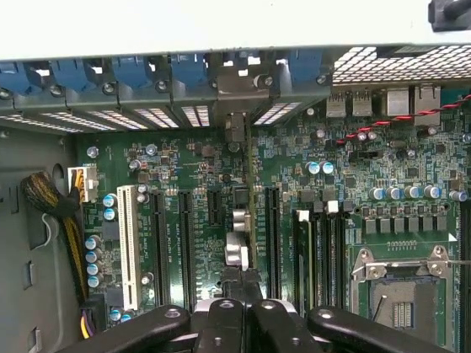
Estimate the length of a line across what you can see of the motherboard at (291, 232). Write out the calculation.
Physical size ≈ 27.3 cm
Edge pixels: (85, 242), (461, 224)
Apparent size = √((461 − 85)² + (242 − 224)²) = 376 px
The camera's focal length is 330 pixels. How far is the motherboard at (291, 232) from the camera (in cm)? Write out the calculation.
Depth = focal length × physical size / apparent size = 330 × 27.3 / 376 = 24.0 cm
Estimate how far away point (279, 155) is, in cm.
23.7
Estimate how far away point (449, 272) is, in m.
0.241
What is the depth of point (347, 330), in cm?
9.2
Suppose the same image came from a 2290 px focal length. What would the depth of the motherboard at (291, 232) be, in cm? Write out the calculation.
Depth = focal length × physical size / apparent size = 2290 × 27.3 / 376 = 166.3 cm
